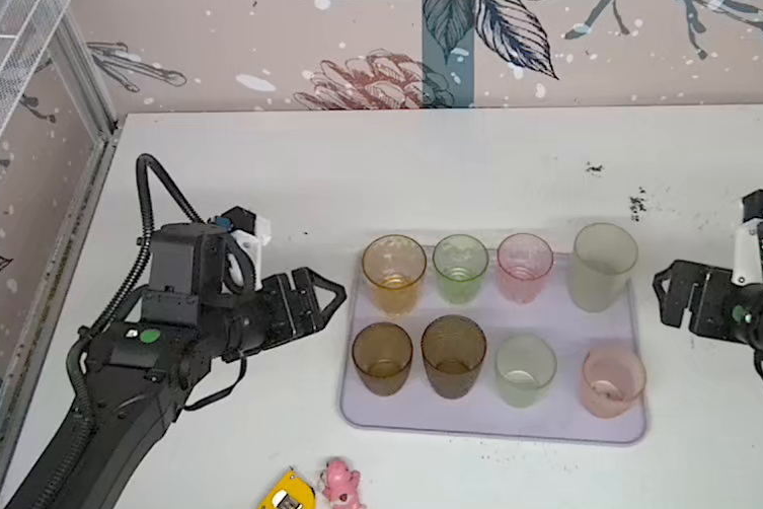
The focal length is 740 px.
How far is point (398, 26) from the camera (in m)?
1.134
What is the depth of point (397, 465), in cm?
86.4
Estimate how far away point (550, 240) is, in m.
0.971
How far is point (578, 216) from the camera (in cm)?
110.2
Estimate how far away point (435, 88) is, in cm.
123.9
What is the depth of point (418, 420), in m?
0.894
